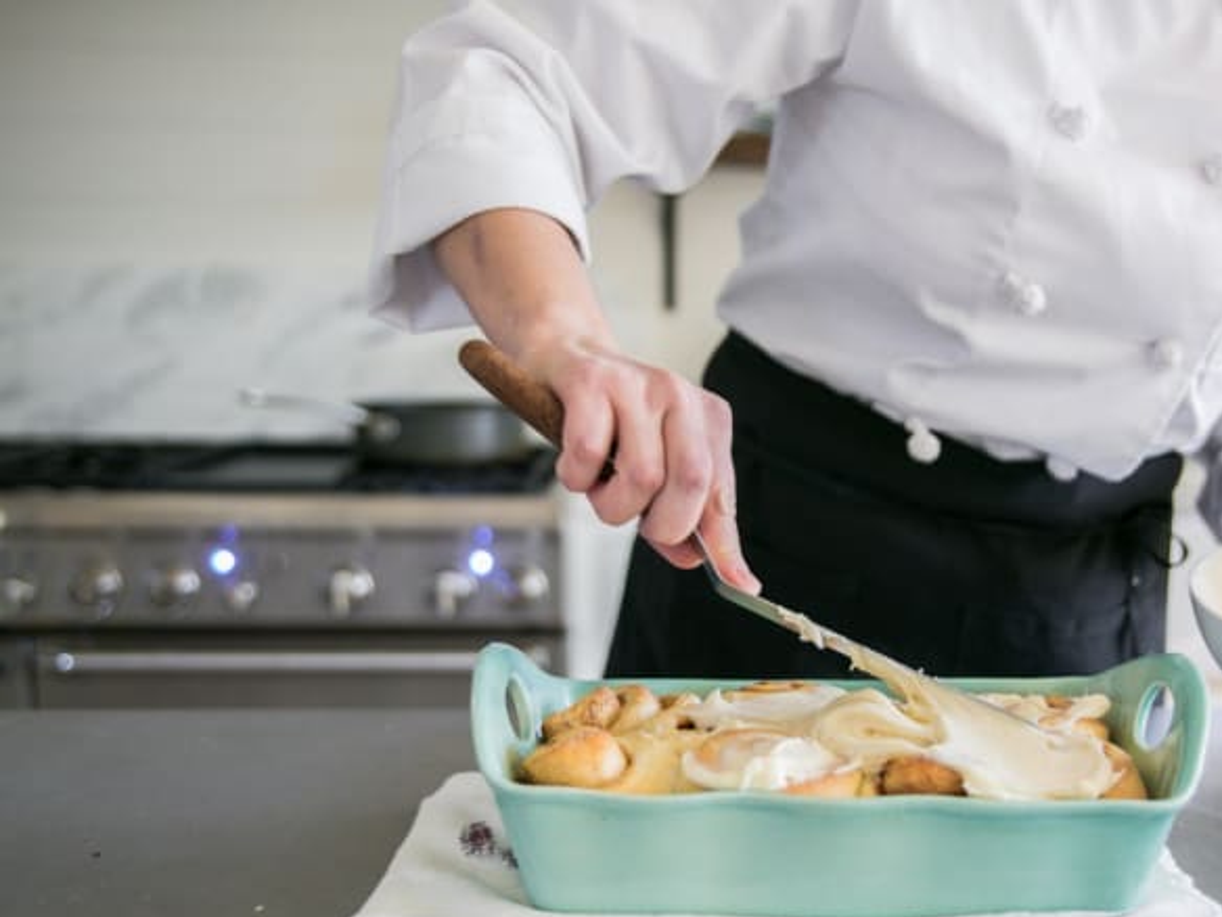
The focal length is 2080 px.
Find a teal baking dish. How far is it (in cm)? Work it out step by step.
Position in the image: (835, 832)
Opposite edges: (503, 819), (1187, 800)
Span in pixels = √((1187 - 503)² + (819 - 800)²) = 684 px
Actual span ≈ 31.5 cm
Distance from the camera = focal length · actual span / span in pixels = 2080 · 31.5 / 684 = 95.8 cm
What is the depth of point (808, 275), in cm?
135.2
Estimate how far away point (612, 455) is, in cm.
96.1
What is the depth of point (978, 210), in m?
1.27
